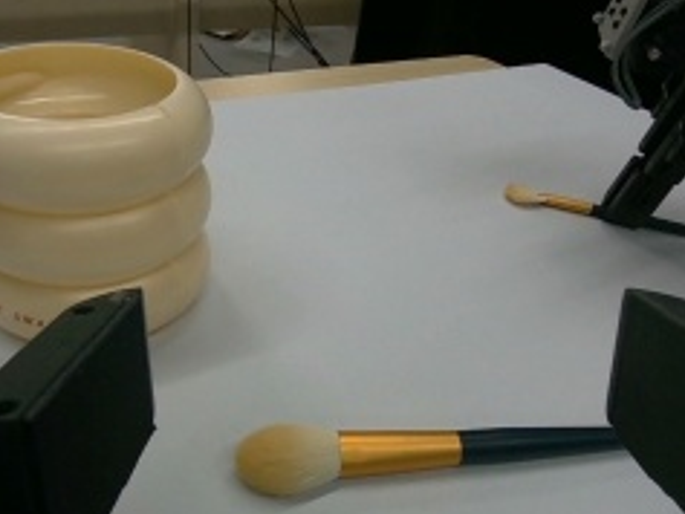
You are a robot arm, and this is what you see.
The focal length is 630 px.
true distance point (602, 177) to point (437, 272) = 20 cm
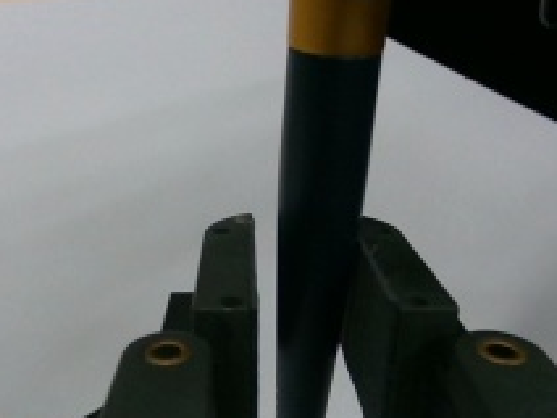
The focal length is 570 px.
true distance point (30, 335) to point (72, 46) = 25 cm
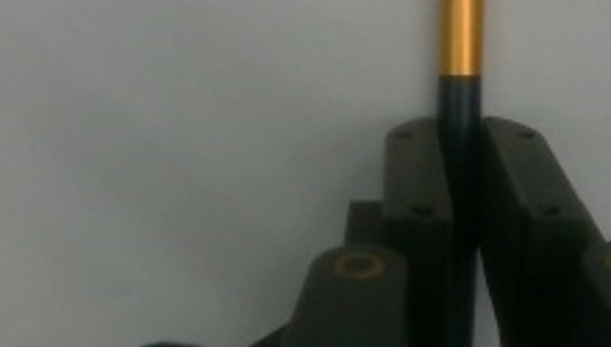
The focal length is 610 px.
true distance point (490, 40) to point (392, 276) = 6 cm
